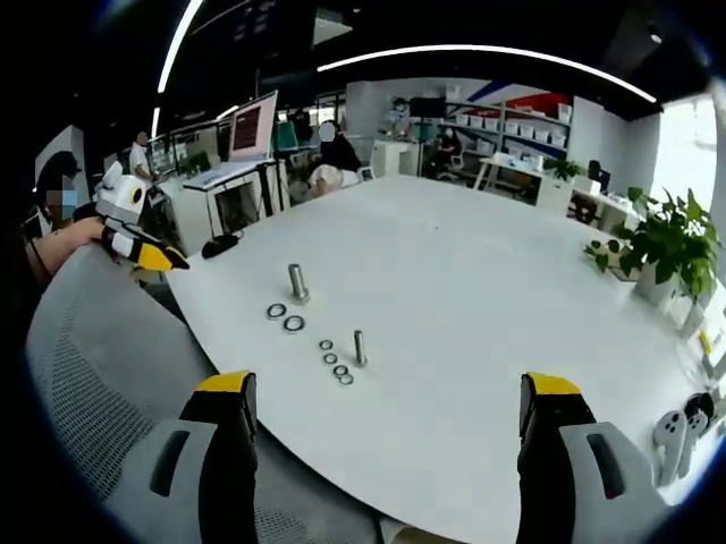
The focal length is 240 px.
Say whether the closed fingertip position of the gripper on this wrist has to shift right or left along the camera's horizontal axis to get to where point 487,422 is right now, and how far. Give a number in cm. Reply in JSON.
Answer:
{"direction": "right", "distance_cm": 11.4}

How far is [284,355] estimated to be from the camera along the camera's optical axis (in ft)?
0.975

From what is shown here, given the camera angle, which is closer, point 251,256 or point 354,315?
point 354,315

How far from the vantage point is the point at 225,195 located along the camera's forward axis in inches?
73.76

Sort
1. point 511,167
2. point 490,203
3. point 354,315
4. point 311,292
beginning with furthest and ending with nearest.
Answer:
1. point 511,167
2. point 490,203
3. point 311,292
4. point 354,315

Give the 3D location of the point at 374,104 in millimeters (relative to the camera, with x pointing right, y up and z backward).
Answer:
(-51, 3917, -4703)

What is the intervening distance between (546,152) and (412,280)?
4992mm

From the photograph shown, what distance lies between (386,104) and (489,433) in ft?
19.599

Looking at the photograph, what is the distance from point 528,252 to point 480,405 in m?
0.471

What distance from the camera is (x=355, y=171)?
2.328 meters

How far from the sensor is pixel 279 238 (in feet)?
1.944

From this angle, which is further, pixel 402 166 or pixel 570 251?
pixel 402 166

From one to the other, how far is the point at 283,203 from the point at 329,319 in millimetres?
2000

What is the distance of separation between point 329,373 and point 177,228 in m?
2.374

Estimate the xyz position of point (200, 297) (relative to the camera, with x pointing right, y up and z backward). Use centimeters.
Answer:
(-35.6, -5.4, -38.7)

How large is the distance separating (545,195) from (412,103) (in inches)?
105.13

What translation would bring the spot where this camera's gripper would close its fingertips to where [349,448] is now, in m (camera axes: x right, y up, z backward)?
(-0.039, -0.128, -0.069)

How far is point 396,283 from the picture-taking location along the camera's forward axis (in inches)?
17.06

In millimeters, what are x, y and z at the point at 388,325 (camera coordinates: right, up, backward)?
(17, -81, -347)

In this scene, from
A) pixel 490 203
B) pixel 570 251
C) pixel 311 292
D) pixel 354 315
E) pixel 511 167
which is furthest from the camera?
pixel 511 167

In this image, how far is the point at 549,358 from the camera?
0.903 feet

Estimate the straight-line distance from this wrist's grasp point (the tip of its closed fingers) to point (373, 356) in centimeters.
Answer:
18.4

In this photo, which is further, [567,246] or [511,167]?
[511,167]

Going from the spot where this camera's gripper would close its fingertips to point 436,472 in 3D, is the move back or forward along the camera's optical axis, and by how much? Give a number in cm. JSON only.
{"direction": "forward", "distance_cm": 4.3}

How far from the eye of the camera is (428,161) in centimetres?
396.1

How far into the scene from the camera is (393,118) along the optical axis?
13.627 ft

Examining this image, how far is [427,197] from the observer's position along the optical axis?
0.904m
